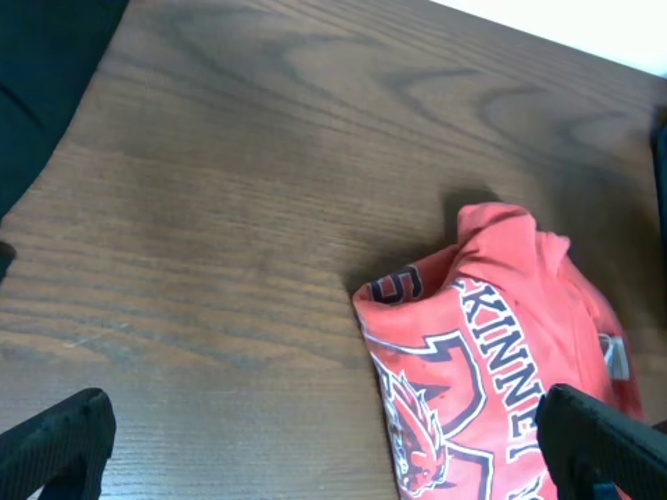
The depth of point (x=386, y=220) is 38.0 cm.
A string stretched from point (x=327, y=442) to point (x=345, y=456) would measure 1.8 cm.
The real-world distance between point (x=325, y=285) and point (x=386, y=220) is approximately 7.9 cm.
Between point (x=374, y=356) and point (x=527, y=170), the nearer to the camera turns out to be point (x=374, y=356).
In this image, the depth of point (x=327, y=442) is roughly 32.6 cm.
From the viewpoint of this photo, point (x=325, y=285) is 34.9 cm away.
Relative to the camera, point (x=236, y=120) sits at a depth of 35.0 cm.
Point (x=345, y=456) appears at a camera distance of 32.9 cm.
